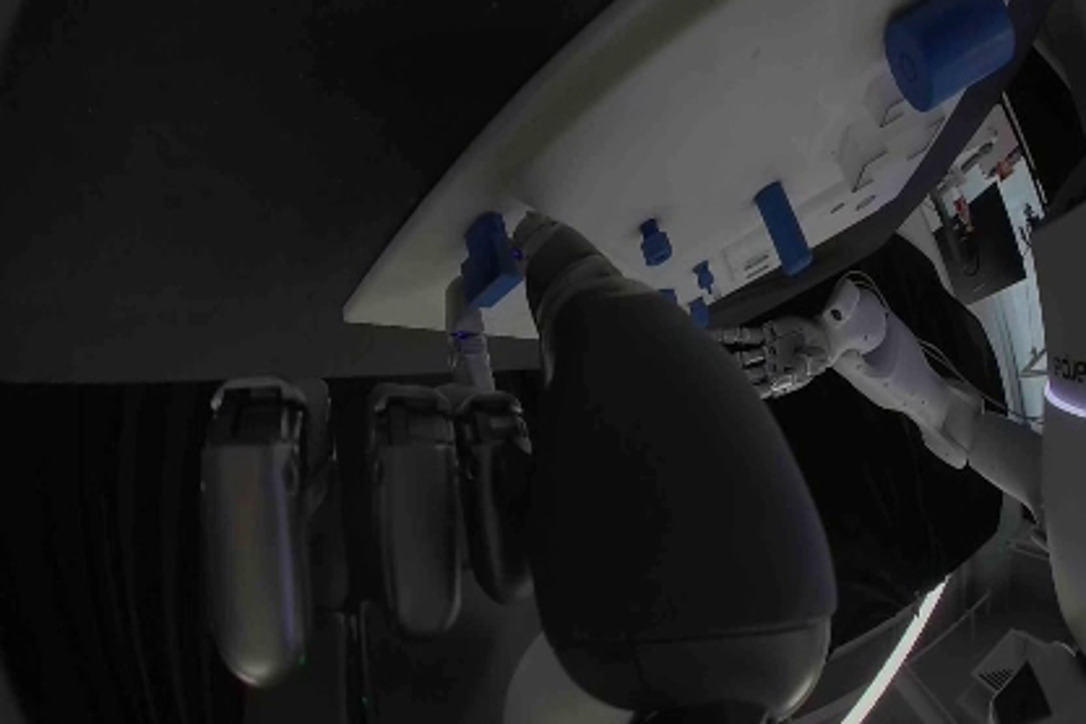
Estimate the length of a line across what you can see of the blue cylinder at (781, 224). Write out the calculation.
Actual size ≈ 3.7 cm
Edges: (766, 189), (801, 270)
Size in the image = √((801 - 766)² + (270 - 189)²) = 88 px
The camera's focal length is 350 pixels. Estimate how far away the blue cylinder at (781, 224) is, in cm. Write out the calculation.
Depth = focal length × actual size / size in the image = 350 × 3.7 / 88 = 14.7 cm
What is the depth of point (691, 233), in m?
0.171
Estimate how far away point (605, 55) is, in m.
0.080
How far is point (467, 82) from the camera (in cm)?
8.8
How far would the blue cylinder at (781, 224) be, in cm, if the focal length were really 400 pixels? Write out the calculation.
Depth = focal length × actual size / size in the image = 400 × 3.7 / 88 = 16.8 cm
